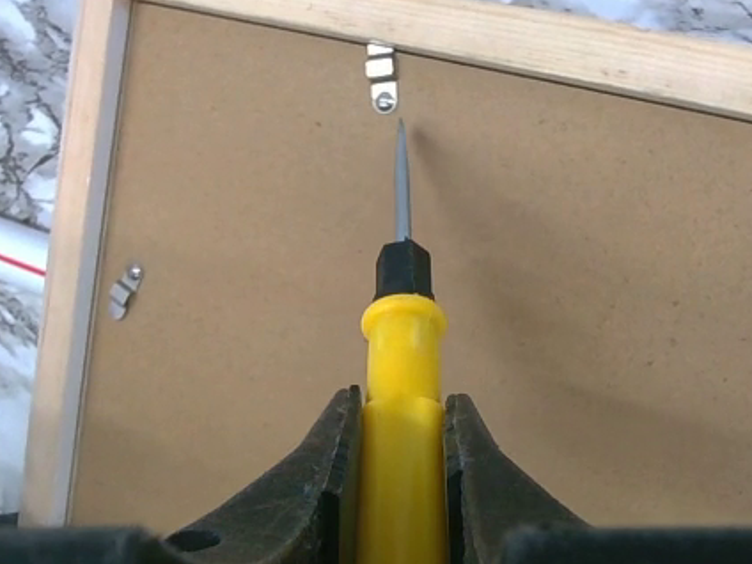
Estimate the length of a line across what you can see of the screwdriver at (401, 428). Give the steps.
Real size ≈ 1.4 cm
Edges: (362, 428), (440, 428)
Apparent size = 440 - 362 = 78 px
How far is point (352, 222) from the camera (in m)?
0.21
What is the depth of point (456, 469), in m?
0.10
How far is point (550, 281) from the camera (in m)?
0.20
